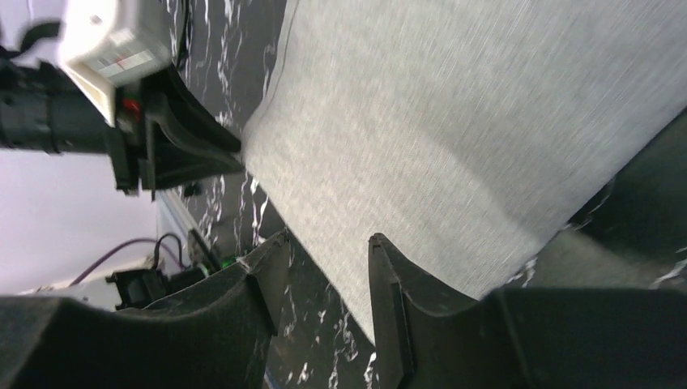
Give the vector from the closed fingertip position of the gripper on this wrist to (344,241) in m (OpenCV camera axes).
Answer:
(0.008, 0.017, 0.135)

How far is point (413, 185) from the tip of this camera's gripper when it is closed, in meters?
0.09

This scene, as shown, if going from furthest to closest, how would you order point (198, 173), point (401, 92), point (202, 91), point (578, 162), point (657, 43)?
point (202, 91) > point (198, 173) > point (401, 92) > point (578, 162) > point (657, 43)

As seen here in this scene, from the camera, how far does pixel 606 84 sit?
0.14m

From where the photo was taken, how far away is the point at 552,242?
170 millimetres

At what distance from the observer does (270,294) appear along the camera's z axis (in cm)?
11.4

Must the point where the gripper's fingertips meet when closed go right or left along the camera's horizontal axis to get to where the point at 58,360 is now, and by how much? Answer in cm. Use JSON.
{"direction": "left", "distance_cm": 2.0}

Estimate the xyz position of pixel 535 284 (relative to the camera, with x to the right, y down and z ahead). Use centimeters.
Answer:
(9.9, 4.4, 18.1)

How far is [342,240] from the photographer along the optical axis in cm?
28.7

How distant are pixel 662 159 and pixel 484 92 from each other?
0.08 m

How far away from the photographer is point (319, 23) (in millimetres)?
256

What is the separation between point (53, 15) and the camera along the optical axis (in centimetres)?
47.6

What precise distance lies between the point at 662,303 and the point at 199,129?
1.001ft

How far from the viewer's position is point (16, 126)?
0.726ft

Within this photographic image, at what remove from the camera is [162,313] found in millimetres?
64

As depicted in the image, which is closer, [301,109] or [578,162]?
[578,162]

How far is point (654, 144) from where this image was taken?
0.14 metres

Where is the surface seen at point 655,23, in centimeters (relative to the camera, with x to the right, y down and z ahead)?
(11.5, -6.4, 12.8)

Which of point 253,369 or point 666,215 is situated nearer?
point 253,369

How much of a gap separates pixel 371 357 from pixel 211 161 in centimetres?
21.9

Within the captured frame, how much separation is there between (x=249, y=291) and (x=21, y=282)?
0.84 meters

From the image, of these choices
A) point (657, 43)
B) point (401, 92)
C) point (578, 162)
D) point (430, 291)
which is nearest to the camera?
point (430, 291)

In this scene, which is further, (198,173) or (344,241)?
(198,173)

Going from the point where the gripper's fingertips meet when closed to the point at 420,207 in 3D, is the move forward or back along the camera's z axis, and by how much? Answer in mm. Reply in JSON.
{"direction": "forward", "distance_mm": 74}

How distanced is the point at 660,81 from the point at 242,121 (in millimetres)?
344

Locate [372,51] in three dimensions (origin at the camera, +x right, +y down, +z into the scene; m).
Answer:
(0.018, -0.094, 0.226)

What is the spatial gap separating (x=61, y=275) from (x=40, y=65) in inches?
25.94
